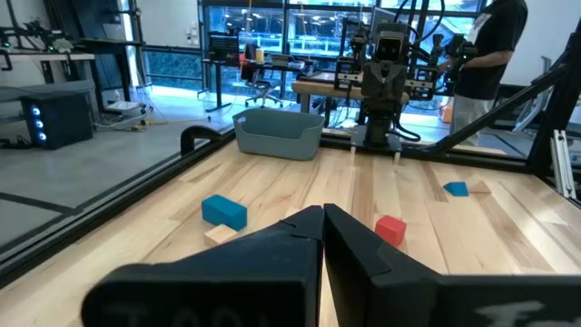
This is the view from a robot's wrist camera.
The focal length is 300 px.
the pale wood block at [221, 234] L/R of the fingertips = left
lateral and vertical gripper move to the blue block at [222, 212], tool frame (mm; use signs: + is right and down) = (-105, 135)
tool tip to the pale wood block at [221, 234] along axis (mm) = 222
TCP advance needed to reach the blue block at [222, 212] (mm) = 251
